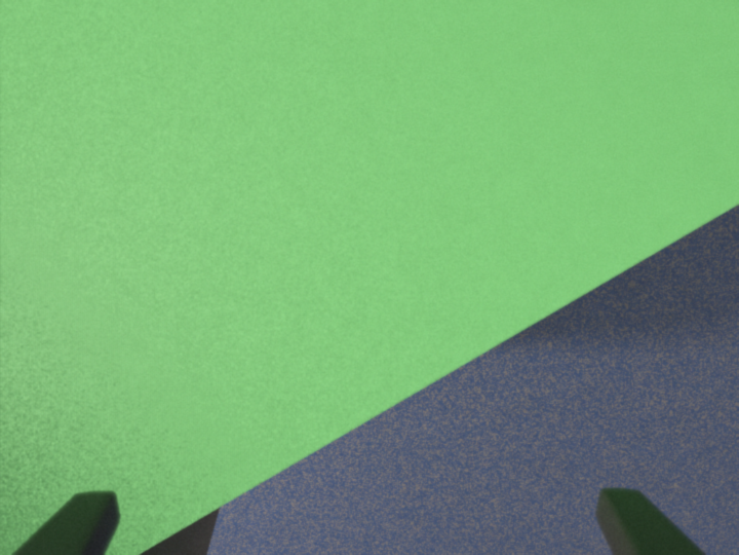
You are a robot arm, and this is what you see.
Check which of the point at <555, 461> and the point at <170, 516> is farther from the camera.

The point at <555, 461>.

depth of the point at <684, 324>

39.1 inches.

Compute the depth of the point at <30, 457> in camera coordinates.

9.9 inches.

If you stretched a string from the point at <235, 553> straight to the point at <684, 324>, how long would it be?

36.6 inches.

